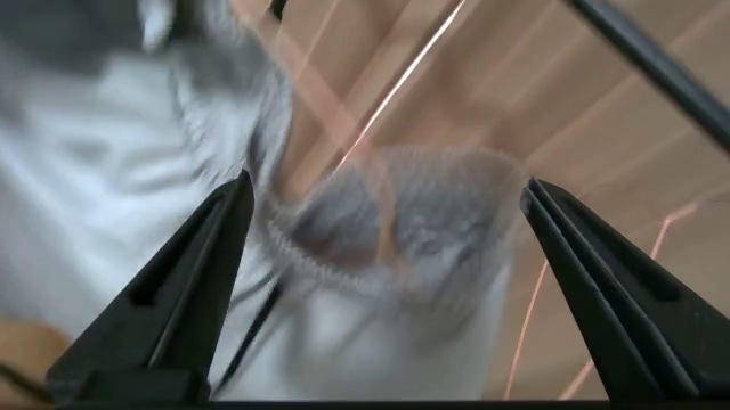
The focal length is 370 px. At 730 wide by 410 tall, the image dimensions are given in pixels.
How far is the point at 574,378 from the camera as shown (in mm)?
691

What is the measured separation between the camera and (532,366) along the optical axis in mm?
736

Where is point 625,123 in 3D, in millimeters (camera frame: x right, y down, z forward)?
(357, -116, 499)

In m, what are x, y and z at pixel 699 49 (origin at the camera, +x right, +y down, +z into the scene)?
(0.393, -0.187, 0.427)

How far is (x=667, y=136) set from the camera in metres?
0.480

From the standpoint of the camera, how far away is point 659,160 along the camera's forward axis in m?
0.496

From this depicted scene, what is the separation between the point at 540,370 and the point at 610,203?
0.377 m

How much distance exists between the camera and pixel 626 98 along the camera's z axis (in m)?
0.486

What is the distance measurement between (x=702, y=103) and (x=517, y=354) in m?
0.605

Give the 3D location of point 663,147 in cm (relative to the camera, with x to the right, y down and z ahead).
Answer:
(40.0, -8.2, 48.8)

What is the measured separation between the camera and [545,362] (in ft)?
2.351

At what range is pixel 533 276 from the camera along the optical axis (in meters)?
0.663

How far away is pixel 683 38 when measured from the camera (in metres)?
0.431

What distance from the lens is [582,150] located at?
0.542 meters
